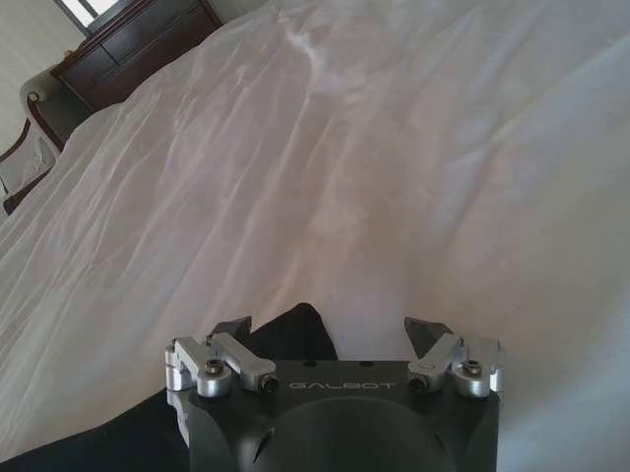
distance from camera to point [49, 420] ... 29.9 centimetres
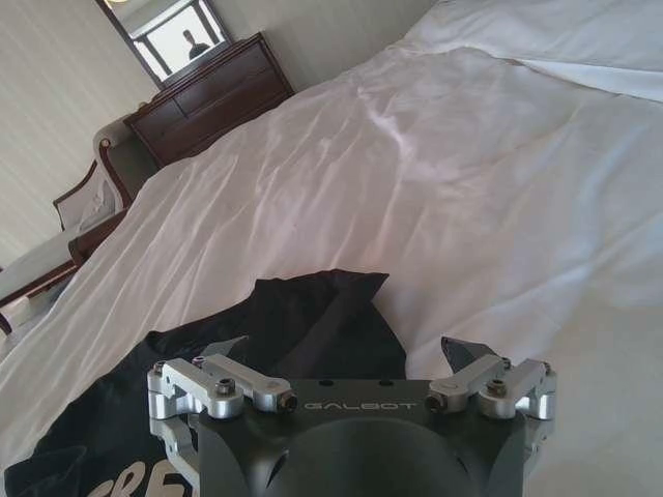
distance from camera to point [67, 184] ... 354.5 centimetres
